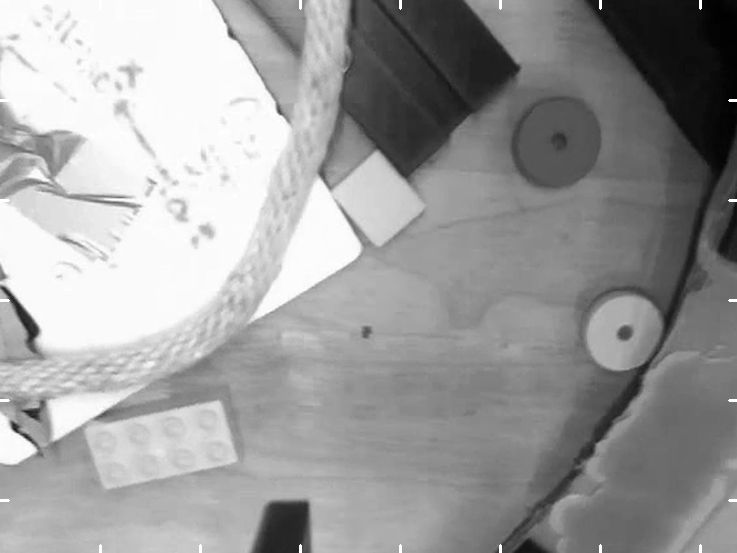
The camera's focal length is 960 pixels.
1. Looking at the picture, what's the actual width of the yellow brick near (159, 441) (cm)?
3.3
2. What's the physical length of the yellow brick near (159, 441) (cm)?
6.9
